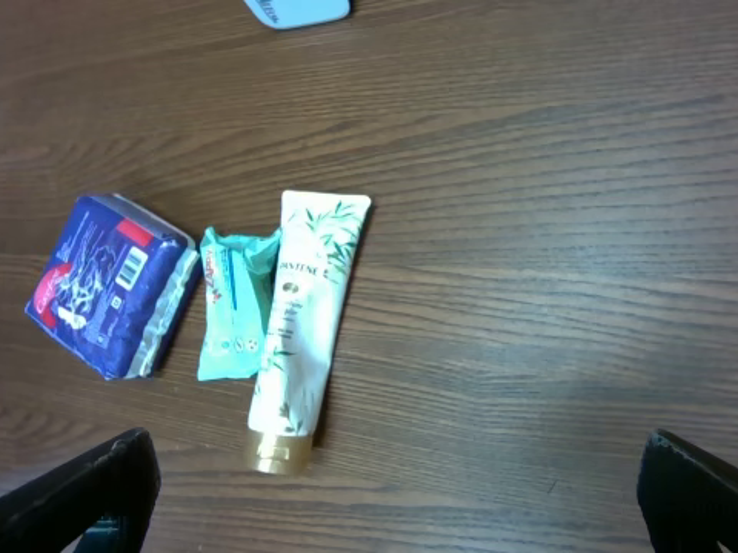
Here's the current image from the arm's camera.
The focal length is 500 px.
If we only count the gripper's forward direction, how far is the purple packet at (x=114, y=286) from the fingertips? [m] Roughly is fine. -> 0.29 m or so.
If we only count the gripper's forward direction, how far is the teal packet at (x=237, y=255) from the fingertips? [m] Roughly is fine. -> 0.29 m or so.
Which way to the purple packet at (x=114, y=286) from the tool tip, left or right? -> left
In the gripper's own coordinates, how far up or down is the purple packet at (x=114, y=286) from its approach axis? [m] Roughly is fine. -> The gripper's vertical error to the purple packet at (x=114, y=286), expressed in its own frame, is 0.11 m down.
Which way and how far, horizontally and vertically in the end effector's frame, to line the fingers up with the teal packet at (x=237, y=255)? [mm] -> The alignment correction needed for the teal packet at (x=237, y=255) in the gripper's frame is 127 mm to the left and 80 mm down.
